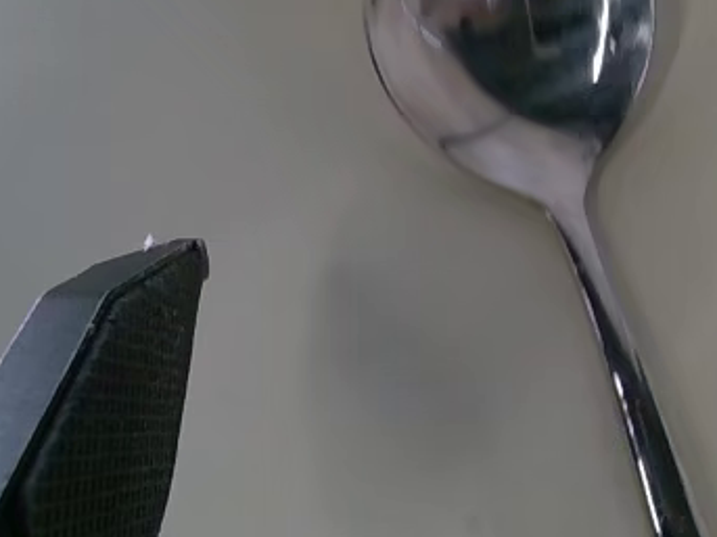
Give the depth of the surface at (542,19) relative to the camera. [m] Answer: 0.125 m
Give me the range from the camera to the surface at (3,406). [m] Answer: 0.065 m
the surface at (312,412) further than 0.061 m from cam Answer: yes
How far off is the surface at (621,205) from whoever took this picture? [m] Answer: 0.123 m
Would you say the surface at (630,168) or the surface at (109,406) is farther from the camera? Answer: the surface at (630,168)
i need the depth for the surface at (619,410)
[m] Answer: 0.113 m
How far is the surface at (312,412) away from the surface at (630,168)? [m] Answer: 0.060 m
